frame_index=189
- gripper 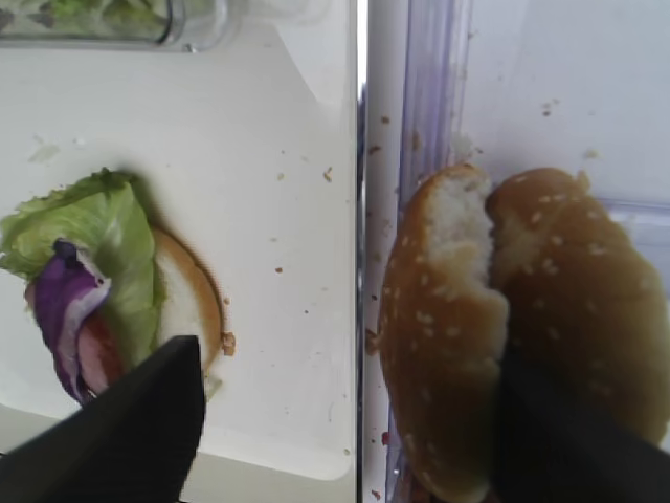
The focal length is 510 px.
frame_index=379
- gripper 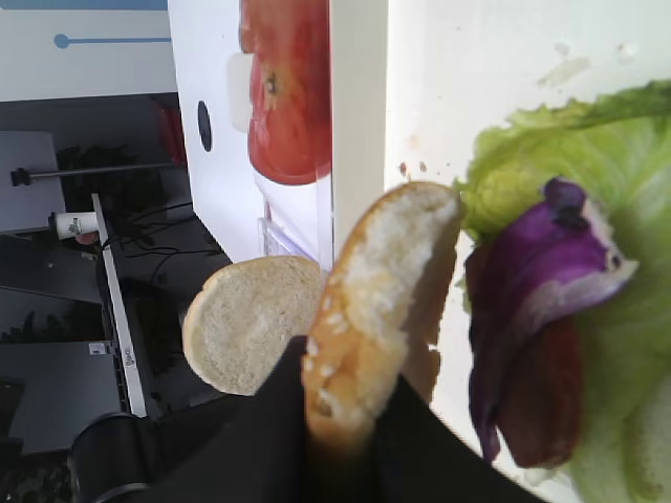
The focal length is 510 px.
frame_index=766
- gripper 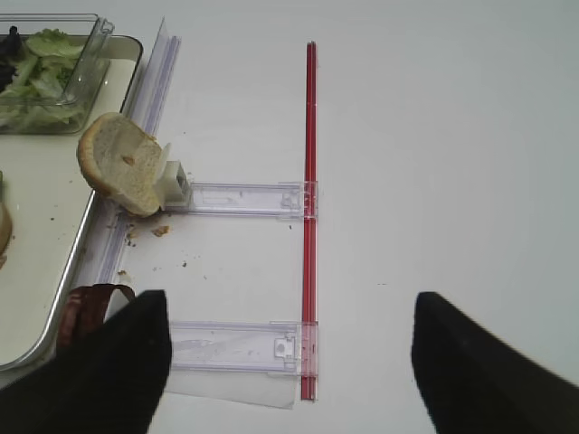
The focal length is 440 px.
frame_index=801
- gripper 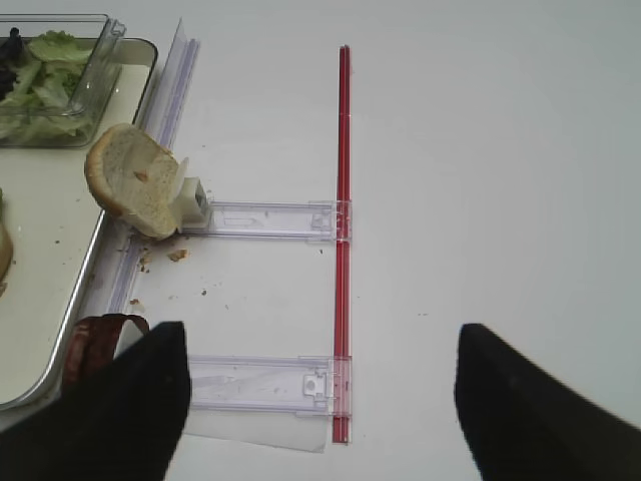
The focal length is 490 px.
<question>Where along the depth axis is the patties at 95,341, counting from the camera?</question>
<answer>28.7 centimetres.</answer>
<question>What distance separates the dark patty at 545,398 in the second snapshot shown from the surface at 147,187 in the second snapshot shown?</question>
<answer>297.8 centimetres.</answer>
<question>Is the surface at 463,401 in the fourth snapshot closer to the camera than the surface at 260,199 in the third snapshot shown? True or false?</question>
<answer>True.</answer>
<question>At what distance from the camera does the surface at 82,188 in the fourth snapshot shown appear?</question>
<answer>41.8 centimetres.</answer>
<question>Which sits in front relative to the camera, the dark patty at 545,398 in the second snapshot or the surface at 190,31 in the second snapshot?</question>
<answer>The dark patty at 545,398 in the second snapshot.</answer>
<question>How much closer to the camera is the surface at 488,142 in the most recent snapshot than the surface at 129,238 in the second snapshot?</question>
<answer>229.8 centimetres.</answer>
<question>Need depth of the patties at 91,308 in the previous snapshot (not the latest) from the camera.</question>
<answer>28.7 centimetres.</answer>
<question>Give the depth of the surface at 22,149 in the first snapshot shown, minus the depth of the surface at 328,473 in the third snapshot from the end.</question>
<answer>14.1 centimetres.</answer>
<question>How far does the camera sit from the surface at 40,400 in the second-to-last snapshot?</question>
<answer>6.9 centimetres.</answer>
